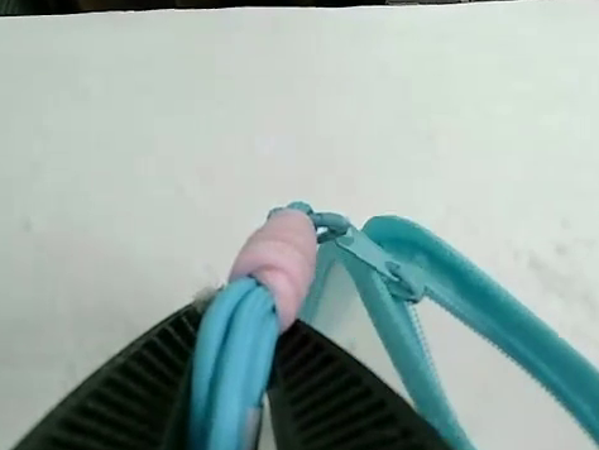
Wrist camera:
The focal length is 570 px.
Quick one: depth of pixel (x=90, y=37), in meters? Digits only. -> 0.507
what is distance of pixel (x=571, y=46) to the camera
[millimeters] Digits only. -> 493
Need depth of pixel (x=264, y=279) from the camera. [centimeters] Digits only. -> 11.6
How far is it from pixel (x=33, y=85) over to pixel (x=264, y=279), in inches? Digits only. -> 17.5
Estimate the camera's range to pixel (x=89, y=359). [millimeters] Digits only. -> 361
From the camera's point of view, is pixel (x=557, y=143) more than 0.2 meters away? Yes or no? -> yes
